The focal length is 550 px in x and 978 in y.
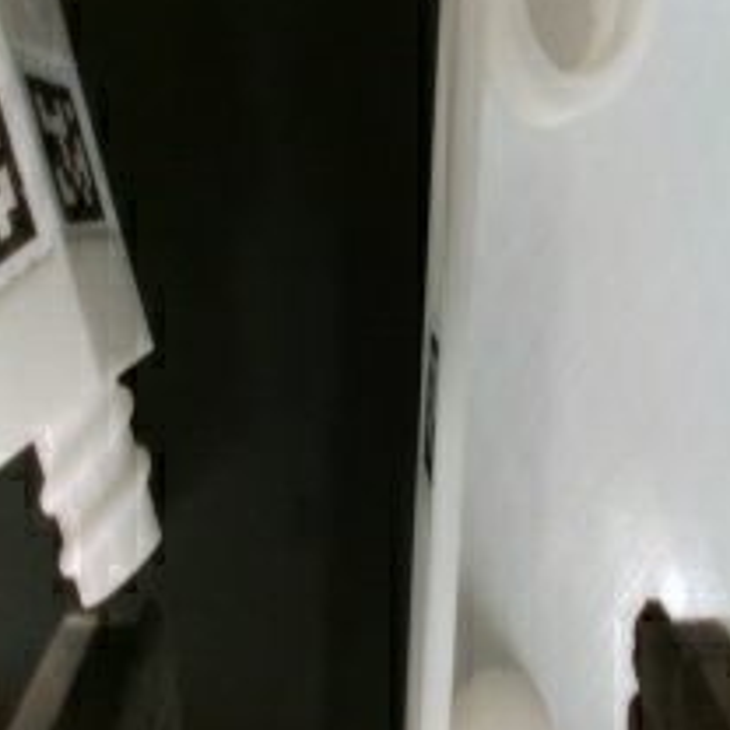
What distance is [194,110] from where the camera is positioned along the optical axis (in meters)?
0.144

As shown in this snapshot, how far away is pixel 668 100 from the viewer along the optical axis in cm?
14.4

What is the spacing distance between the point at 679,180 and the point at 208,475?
13.3cm

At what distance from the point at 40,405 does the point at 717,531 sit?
0.172 m

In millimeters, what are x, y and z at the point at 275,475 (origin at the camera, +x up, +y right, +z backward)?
(-17, -25, -152)

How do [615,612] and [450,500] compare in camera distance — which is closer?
[450,500]

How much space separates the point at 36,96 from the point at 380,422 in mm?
92

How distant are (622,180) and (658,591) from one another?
65 millimetres

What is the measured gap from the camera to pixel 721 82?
5.65 inches

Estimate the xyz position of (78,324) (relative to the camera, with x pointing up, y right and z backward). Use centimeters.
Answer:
(0.5, -6.1, -12.0)

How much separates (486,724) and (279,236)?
0.307ft

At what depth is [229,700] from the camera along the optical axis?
0.516 feet

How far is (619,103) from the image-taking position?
0.144 metres

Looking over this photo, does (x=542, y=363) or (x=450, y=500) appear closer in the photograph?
(x=450, y=500)

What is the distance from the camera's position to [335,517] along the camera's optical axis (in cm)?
15.3

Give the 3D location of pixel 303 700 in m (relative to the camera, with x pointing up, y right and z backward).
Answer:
(-0.053, -0.017, -0.157)

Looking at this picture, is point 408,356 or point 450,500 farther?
point 408,356

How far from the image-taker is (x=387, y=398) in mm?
150

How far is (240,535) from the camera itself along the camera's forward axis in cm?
15.3

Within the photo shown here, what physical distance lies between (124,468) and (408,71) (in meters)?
0.089

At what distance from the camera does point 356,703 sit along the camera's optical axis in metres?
0.157
